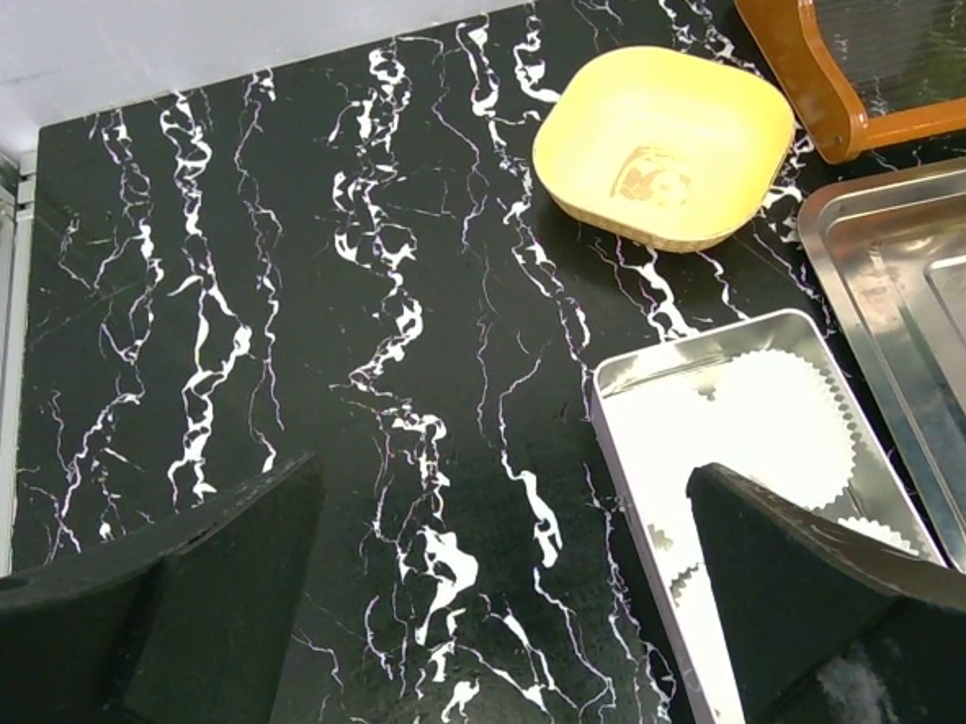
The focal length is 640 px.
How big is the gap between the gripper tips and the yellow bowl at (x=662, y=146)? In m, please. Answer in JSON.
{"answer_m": 0.350}
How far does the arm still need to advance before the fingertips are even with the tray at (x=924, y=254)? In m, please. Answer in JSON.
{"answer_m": 0.232}
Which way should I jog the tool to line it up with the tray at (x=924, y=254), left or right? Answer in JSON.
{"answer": "right"}
